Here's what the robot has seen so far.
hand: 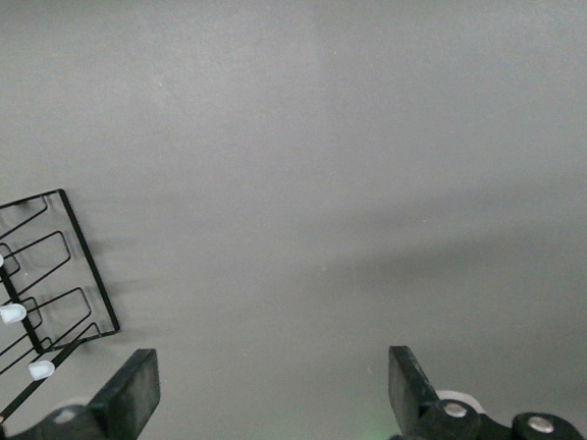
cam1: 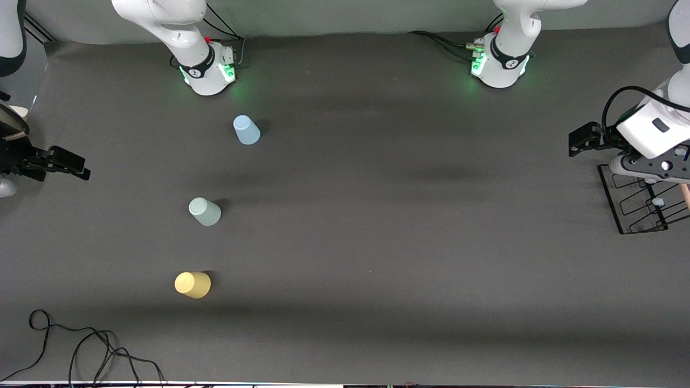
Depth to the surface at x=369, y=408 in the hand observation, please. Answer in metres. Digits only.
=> 0.618
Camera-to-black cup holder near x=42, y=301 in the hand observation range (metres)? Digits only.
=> 0.585
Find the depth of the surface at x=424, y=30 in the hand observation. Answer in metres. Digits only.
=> 0.501
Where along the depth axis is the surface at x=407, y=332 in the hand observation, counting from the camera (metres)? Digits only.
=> 0.590
